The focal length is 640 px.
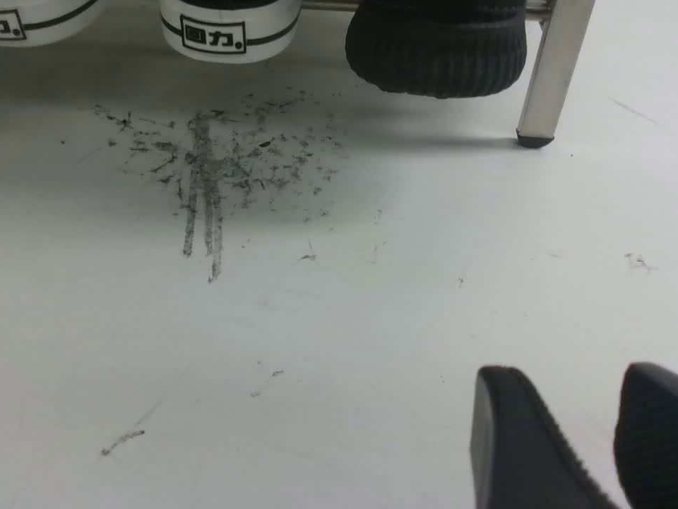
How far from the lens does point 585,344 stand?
0.301m

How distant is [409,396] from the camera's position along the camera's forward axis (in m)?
0.277

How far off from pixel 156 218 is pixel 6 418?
0.431 ft

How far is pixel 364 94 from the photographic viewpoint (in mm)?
450

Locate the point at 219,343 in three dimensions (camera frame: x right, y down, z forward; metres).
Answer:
(-0.055, 0.041, 0.293)

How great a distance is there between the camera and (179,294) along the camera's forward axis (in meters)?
0.312

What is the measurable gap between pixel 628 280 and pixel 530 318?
2.40 inches

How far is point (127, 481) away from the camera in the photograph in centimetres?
24.4

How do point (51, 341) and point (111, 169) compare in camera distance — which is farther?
point (111, 169)

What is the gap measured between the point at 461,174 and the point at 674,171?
0.424 ft

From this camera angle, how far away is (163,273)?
1.057 feet

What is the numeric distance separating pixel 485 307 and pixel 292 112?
0.644 ft

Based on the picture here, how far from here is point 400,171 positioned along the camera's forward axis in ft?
1.278

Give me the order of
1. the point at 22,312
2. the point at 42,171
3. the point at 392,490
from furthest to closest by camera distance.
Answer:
the point at 42,171 → the point at 22,312 → the point at 392,490

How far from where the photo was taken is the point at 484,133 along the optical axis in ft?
1.377

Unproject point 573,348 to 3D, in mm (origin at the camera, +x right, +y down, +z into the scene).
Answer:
(108, 43, 299)

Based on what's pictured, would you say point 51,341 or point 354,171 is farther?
point 354,171

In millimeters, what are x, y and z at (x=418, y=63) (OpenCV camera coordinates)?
(40, -96, 327)

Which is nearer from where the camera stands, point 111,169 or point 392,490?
point 392,490

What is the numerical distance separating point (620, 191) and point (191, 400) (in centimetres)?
27.1

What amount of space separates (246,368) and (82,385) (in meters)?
0.070

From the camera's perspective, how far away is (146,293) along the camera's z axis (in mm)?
312

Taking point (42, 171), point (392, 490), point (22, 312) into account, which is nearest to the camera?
point (392, 490)
